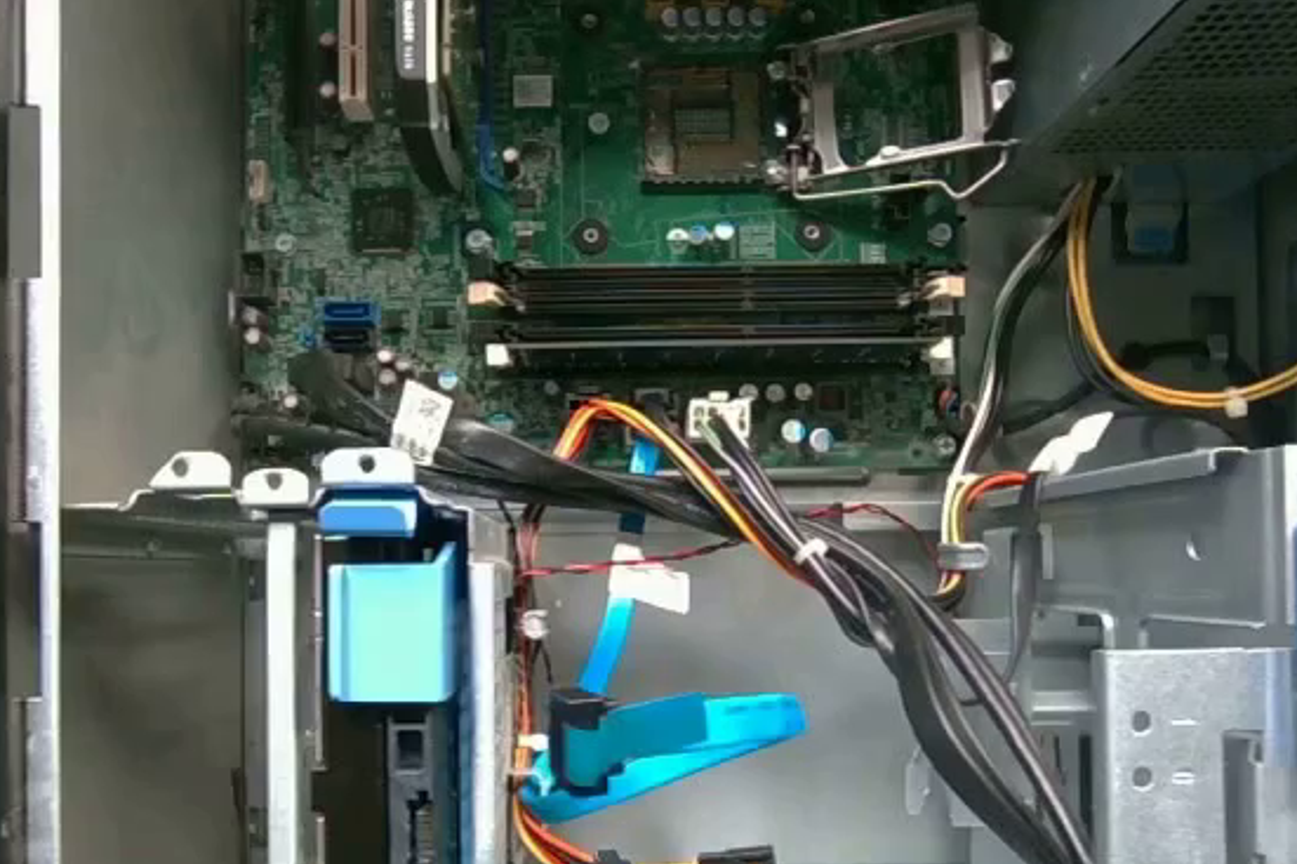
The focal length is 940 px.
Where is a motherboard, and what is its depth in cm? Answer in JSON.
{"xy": [535, 222], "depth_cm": 31.8}
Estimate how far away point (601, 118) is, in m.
0.31
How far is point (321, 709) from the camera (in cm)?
18.1
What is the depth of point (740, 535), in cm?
26.3
